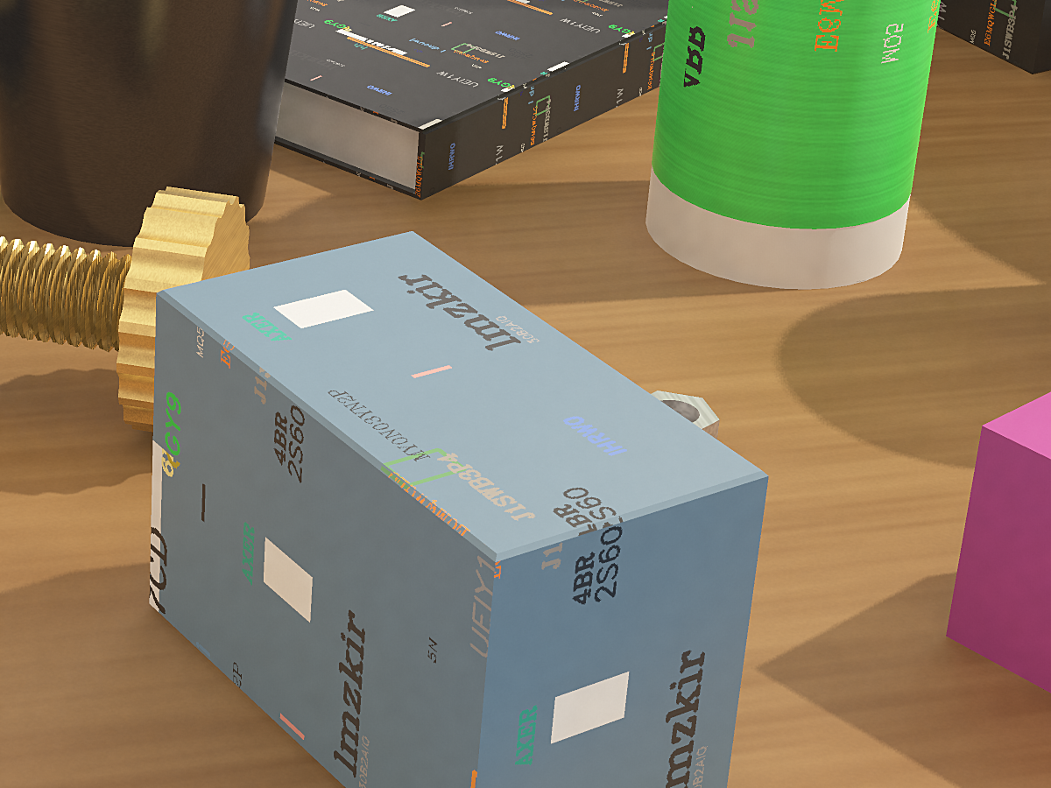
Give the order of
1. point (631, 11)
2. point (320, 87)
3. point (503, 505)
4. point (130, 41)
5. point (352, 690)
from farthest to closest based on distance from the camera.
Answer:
point (631, 11) → point (320, 87) → point (130, 41) → point (352, 690) → point (503, 505)

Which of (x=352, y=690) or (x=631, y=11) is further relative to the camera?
(x=631, y=11)

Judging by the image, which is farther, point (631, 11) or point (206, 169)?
point (631, 11)

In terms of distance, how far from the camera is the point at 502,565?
441 mm

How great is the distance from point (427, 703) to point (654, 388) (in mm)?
174

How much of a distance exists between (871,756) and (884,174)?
191mm

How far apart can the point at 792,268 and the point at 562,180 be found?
71 millimetres

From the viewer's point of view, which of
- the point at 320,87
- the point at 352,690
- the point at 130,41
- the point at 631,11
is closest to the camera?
the point at 352,690

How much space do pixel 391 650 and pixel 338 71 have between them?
10.84 inches

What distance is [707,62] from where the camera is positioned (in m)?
0.657

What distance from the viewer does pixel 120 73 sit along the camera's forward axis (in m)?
0.641

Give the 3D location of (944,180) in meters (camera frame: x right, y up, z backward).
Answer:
(0.102, 0.052, -0.733)

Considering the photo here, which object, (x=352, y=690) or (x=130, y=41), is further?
(x=130, y=41)

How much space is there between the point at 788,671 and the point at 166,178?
0.200 meters

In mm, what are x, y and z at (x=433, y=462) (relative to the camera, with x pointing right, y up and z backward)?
(-14, -11, -462)

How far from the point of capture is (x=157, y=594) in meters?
0.534

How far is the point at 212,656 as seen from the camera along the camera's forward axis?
20.53 inches

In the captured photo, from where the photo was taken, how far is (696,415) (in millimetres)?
602

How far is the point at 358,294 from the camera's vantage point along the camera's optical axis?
0.511m

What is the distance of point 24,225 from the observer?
671 millimetres

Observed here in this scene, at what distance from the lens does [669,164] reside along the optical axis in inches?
26.66

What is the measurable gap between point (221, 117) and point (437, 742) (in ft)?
0.749

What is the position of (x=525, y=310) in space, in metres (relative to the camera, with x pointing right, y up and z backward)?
(0.000, 0.014, -0.511)
